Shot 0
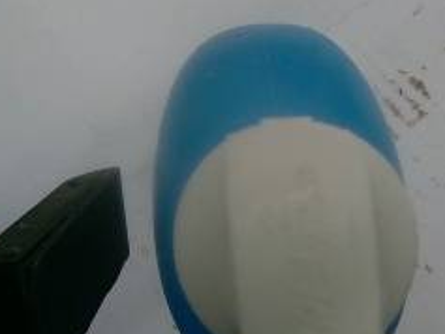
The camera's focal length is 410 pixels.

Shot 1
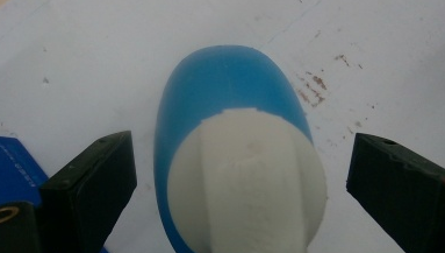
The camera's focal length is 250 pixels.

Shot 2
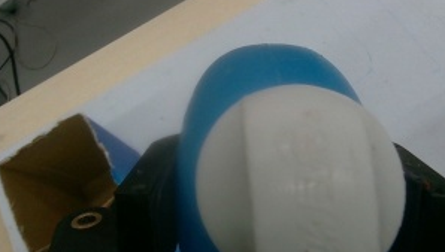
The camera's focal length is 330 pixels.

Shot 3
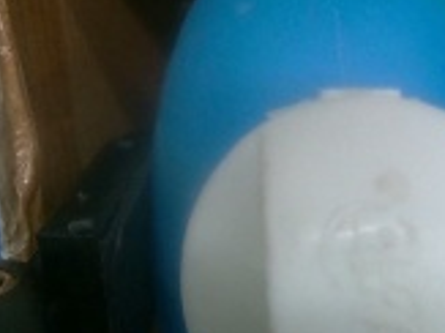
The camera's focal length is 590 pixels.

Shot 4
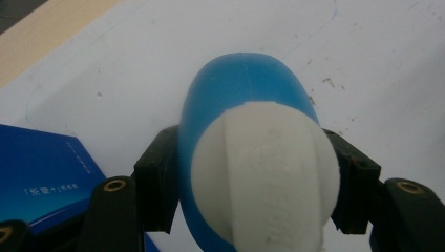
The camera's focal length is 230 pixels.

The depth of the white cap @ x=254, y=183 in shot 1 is 4.3 centimetres.
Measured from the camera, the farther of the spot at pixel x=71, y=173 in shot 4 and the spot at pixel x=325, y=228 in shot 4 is the spot at pixel x=325, y=228 in shot 4.
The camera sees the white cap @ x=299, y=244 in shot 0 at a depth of 4.5 centimetres.
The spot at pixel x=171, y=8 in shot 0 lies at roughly 25.4 centimetres from the camera.
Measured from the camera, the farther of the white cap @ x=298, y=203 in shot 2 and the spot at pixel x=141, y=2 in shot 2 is the spot at pixel x=141, y=2 in shot 2.
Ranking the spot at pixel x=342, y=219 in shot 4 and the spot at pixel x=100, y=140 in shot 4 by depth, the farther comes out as the spot at pixel x=100, y=140 in shot 4.
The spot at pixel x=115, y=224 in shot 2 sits 6.7 centimetres from the camera.
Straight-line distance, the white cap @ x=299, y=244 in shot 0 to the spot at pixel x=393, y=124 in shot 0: 21.8 centimetres.
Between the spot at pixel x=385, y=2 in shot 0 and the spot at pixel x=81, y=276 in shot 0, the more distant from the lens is the spot at pixel x=385, y=2 in shot 0.
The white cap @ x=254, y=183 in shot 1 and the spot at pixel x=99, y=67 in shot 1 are 24.6 centimetres apart.
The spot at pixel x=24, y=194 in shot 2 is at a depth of 34.3 centimetres.
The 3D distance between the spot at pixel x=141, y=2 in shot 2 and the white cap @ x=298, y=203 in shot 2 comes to 146.9 centimetres.
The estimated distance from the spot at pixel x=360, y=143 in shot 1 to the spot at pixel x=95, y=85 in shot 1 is 23.4 centimetres.
